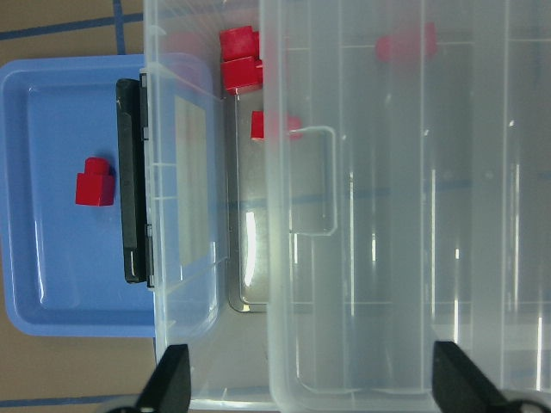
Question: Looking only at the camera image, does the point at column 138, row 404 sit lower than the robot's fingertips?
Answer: yes

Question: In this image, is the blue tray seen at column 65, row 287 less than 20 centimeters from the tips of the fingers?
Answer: no

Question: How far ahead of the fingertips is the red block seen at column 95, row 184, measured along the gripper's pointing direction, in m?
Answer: 0.312 meters

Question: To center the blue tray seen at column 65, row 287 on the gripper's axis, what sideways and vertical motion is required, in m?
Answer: 0.276 meters to the left, then 0.078 meters down

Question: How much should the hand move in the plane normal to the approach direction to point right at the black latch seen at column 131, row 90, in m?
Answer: 0.125 meters to the left, then 0.129 meters up

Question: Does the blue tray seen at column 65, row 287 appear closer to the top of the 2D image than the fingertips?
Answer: yes

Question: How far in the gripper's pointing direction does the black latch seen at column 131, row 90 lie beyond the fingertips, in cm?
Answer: 15.6 centimeters

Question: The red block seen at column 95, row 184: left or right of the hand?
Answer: left

